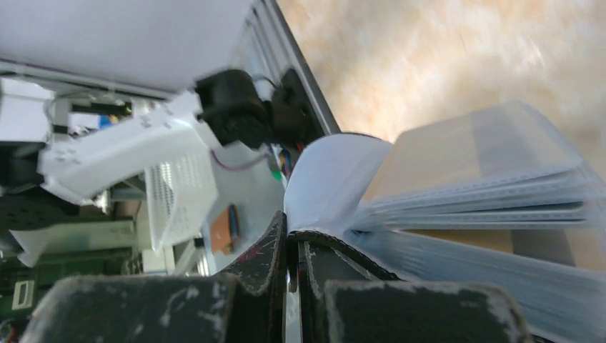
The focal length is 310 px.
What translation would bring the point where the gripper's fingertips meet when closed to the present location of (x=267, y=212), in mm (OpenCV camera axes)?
(-57, 46, 379)

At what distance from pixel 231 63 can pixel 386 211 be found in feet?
2.16

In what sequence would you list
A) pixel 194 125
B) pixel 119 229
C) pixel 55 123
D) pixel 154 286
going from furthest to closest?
pixel 119 229 > pixel 55 123 > pixel 194 125 > pixel 154 286

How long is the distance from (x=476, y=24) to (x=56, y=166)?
0.45 meters

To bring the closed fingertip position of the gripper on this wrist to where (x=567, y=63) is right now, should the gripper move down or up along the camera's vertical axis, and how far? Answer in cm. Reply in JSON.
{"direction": "up", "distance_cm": 9.7}

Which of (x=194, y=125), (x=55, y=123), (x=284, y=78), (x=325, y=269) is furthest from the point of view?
(x=55, y=123)

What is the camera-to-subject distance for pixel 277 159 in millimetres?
507

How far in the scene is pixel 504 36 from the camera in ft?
0.80

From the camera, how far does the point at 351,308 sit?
32 millimetres

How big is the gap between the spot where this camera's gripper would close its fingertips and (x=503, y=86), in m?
0.21

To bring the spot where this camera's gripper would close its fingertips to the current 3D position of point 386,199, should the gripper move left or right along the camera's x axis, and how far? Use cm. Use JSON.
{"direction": "right", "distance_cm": 3.4}

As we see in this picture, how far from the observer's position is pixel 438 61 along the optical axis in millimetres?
289

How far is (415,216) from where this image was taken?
0.11 m

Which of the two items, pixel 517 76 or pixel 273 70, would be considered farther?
pixel 273 70

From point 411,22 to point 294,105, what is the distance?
196mm

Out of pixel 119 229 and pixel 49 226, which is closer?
pixel 49 226

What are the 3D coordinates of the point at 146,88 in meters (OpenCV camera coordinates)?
(-0.343, -0.186, 0.670)

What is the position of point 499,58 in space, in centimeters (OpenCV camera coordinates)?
(15.8, -9.2, 24.6)

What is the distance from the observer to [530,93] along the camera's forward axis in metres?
0.23

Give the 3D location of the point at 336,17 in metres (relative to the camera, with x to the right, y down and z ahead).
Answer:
(0.045, -0.208, 0.411)

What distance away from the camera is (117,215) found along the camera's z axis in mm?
5270

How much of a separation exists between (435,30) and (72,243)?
6017mm

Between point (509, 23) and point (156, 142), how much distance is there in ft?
1.19

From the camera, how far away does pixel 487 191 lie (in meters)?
0.09

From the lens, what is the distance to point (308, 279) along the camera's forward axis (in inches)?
2.89

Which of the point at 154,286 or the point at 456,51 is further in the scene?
the point at 456,51
